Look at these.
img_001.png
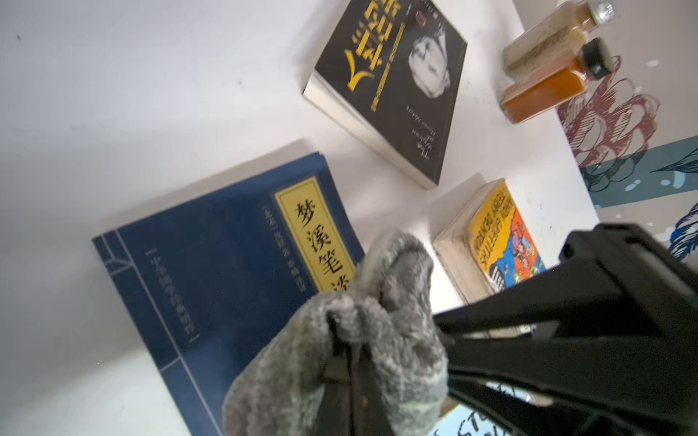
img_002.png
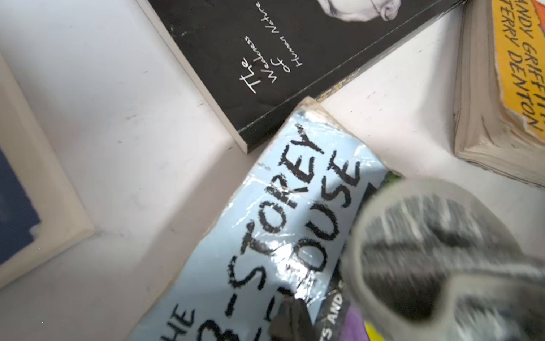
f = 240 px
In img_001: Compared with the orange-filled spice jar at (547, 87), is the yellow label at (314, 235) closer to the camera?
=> yes
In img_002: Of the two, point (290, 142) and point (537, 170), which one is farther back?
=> Out of point (290, 142) and point (537, 170), the one further from the camera is point (537, 170).
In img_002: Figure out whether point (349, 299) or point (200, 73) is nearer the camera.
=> Between point (200, 73) and point (349, 299), the lens is nearest to point (349, 299).
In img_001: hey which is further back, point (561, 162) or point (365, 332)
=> In terms of distance to the camera, between point (561, 162) and point (365, 332) the larger belongs to point (561, 162).
